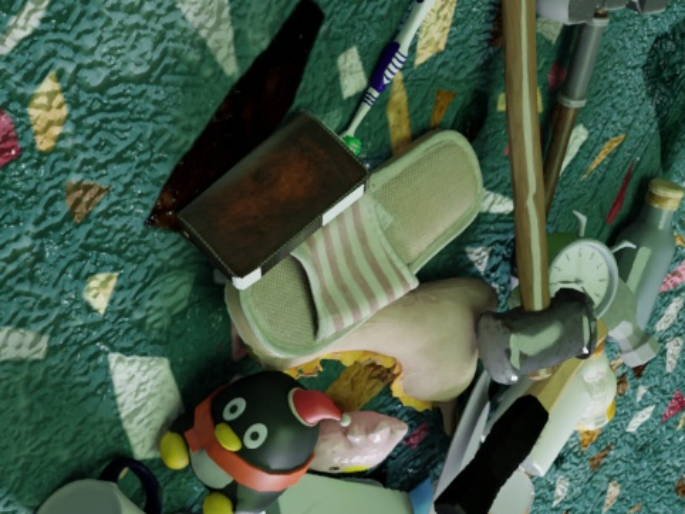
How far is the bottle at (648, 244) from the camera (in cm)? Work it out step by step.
Edge pixels: (683, 188), (632, 319)
Actual span across the view ≈ 14.0 cm
Span in pixels = sqrt((683 - 632)^2 + (319 - 188)^2) = 141 px
Focal length ≈ 1300 px
Distance from the camera = focal length * actual span / span in pixels = 1300 * 14.0 / 141 = 129.1 cm
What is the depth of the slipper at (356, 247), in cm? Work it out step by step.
Edge pixels: (247, 345), (478, 160)
Actual span across the view ≈ 21.9 cm
Span in pixels = sqrt((478 - 247)^2 + (345 - 160)^2) = 296 px
Distance from the camera = focal length * actual span / span in pixels = 1300 * 21.9 / 296 = 96.2 cm
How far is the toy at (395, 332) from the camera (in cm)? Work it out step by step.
Edge pixels: (231, 321), (497, 307)
Actual span across the view ≈ 21.9 cm
Span in pixels = sqrt((497 - 231)^2 + (321 - 307)^2) = 266 px
Distance from the camera = focal length * actual span / span in pixels = 1300 * 21.9 / 266 = 107.0 cm
